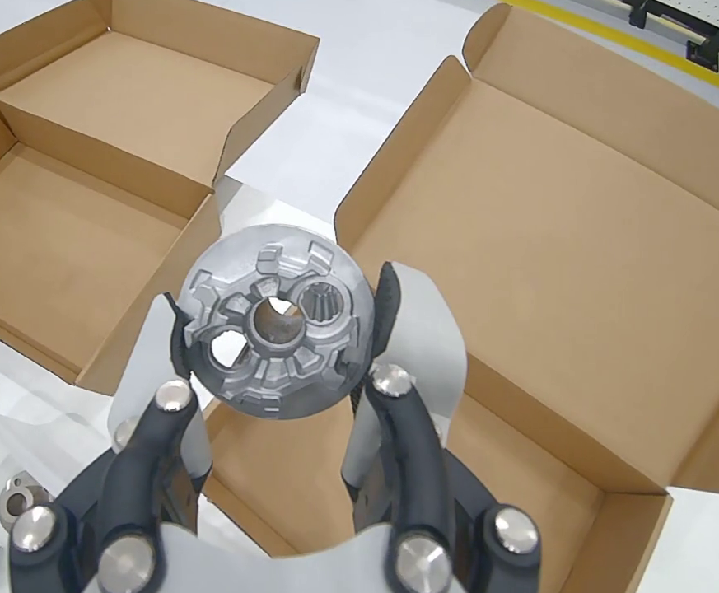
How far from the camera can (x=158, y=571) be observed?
55 mm

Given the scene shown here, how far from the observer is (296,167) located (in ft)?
3.672

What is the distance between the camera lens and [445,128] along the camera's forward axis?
13.59 inches

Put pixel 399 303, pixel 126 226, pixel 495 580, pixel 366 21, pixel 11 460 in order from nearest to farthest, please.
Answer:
pixel 495 580 → pixel 399 303 → pixel 11 460 → pixel 126 226 → pixel 366 21

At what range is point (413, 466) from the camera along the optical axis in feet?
0.246

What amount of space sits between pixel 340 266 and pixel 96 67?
0.519 meters

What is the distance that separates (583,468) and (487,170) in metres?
0.267

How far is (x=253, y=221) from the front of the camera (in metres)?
0.425

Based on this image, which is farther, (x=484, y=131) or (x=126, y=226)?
(x=126, y=226)

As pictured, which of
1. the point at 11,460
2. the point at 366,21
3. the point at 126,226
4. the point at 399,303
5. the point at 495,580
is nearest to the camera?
the point at 495,580

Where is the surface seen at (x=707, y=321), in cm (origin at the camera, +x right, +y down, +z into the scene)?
(26.5, 2.0, 33.4)

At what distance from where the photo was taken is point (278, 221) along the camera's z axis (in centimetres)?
43.0

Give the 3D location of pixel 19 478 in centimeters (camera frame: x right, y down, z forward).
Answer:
(-28.9, 15.9, 29.7)

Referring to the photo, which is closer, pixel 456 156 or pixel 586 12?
pixel 456 156

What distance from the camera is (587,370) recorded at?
336 millimetres

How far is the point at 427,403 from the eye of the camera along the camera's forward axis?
9.6 cm

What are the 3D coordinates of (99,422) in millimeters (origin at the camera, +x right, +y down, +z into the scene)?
(-237, 119, 332)

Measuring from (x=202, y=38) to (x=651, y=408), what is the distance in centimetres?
59.4

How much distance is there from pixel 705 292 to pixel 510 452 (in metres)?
0.202

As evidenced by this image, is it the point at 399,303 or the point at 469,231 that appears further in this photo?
the point at 469,231

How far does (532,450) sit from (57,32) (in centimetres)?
69.7

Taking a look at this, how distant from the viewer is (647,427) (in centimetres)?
32.9

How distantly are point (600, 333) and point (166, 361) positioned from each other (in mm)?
340
